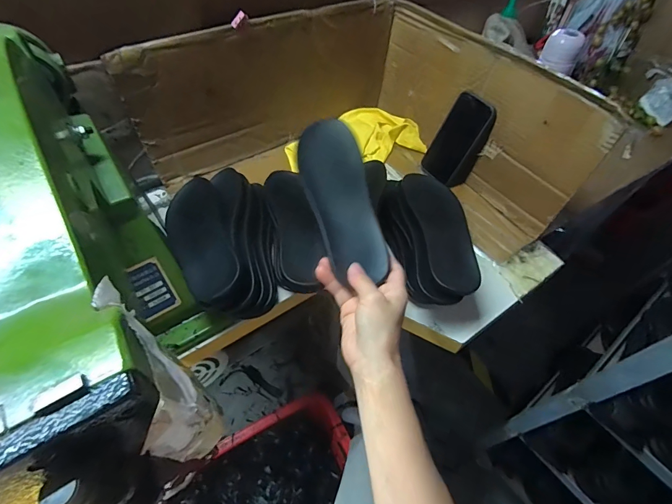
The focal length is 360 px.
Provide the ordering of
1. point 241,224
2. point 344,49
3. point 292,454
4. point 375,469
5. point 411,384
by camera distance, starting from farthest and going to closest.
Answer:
1. point 411,384
2. point 292,454
3. point 344,49
4. point 241,224
5. point 375,469

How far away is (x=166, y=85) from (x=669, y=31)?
1387 millimetres

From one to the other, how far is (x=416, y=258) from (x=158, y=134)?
0.497 meters

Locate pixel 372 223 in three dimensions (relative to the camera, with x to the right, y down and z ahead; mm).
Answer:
(43, -34, 430)

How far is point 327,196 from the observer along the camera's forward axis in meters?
0.440

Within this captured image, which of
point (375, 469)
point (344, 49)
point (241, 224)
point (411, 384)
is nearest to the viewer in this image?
point (375, 469)

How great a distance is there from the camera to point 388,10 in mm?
698

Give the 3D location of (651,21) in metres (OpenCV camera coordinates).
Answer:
(0.939, -0.688, 1.063)

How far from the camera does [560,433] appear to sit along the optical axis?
772 millimetres

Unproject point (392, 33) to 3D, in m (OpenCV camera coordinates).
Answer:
(0.117, -0.451, 0.733)

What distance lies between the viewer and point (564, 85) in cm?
52.1

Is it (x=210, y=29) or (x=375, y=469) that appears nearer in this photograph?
(x=375, y=469)

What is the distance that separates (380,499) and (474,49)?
2.226 ft

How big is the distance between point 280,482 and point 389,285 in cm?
79.6

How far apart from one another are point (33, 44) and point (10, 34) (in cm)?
6.1

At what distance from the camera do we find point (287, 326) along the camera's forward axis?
116.9 cm

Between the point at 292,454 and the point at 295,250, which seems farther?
the point at 292,454

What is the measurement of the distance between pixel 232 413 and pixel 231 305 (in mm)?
899

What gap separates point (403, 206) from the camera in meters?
0.577

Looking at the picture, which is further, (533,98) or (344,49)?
(344,49)

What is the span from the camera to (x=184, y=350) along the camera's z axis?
19.31 inches

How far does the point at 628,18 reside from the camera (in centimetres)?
104.5

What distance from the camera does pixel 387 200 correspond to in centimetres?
61.4
